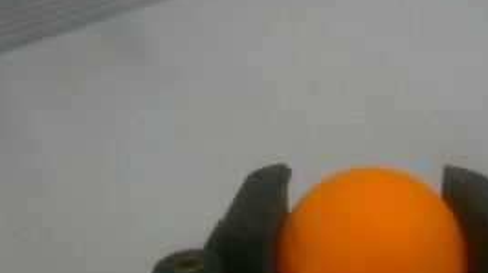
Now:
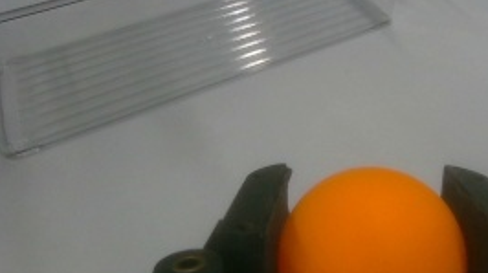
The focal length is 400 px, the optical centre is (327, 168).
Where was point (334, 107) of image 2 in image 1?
[248, 15]
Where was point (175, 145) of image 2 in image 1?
[115, 46]
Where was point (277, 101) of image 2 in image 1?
[201, 13]
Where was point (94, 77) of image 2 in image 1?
[40, 0]
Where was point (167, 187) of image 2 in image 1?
[109, 74]
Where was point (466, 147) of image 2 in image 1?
[352, 38]
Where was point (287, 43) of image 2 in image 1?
out of view
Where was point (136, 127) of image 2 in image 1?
[81, 34]
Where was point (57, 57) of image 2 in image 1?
out of view
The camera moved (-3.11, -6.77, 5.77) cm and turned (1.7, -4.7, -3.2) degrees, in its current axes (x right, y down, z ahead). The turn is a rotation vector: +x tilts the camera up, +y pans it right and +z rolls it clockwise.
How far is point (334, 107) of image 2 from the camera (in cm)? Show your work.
Match in image 1: (248, 15)
Lens distortion: small
With the camera's turn undone = (248, 15) rotated by (-1.7, 4.7, 3.2) degrees = (290, 27)
Shift in y = 27 - 107 = -80 px
Pixels from centre = 27 - 168 = -141 px
Depth = (focal length * move down - pixels from centre * move ahead) / shift = (400 * (-6.77) - (-141) * 5.77) / (-80) = (-2708 - (-813.57)) / (-80) = -1894.43 / (-80) = 23.7 cm
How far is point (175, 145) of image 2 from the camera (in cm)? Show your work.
Match in image 1: (115, 46)
Lens distortion: small
With the camera's turn undone = (115, 46) rotated by (-1.7, 4.7, 3.2) degrees = (163, 53)
Shift in y = 53 - 145 = -92 px
Pixels from centre = 53 - 168 = -115 px
Depth = (focal length * move down - pixels from centre * move ahead) / shift = (400 * (-6.77) - (-115) * 5.77) / (-92) = (-2708 - (-663.55)) / (-92) = -2044.45 / (-92) = 22.2 cm
